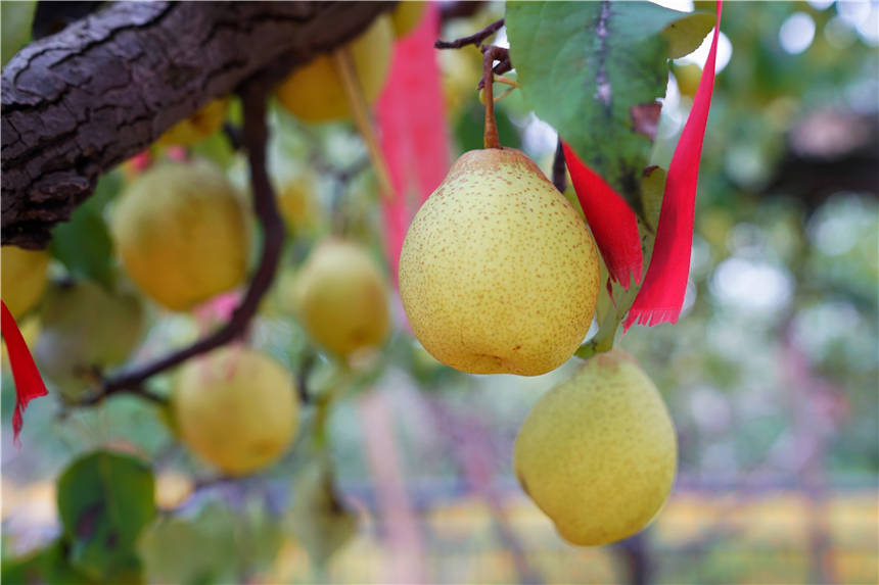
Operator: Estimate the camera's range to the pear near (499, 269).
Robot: 40.1 centimeters
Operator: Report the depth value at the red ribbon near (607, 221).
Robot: 42.1 centimeters
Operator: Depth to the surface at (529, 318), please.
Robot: 40.2 centimeters
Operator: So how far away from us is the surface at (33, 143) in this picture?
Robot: 49.8 centimeters
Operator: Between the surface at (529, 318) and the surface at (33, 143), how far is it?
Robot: 24.5 centimeters
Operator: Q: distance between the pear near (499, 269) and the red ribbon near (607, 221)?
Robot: 5.0 centimeters
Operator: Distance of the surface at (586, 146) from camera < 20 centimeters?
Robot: no
